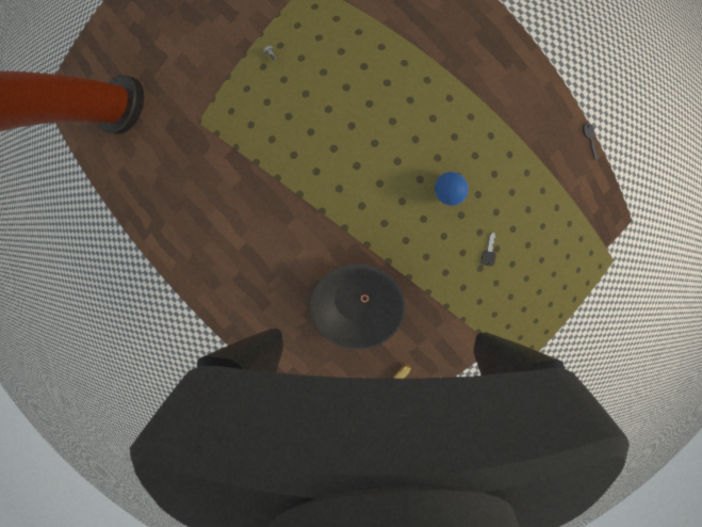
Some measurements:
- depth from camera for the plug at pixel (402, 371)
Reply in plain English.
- The plug at pixel (402, 371) lies at roughly 42.5 centimetres from the camera.
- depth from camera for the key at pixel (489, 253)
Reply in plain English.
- The key at pixel (489, 253) lies at roughly 37.4 centimetres from the camera.
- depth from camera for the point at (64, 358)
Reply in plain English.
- The point at (64, 358) lies at roughly 133.3 centimetres from the camera.
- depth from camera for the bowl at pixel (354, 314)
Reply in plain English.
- The bowl at pixel (354, 314) lies at roughly 40.8 centimetres from the camera.
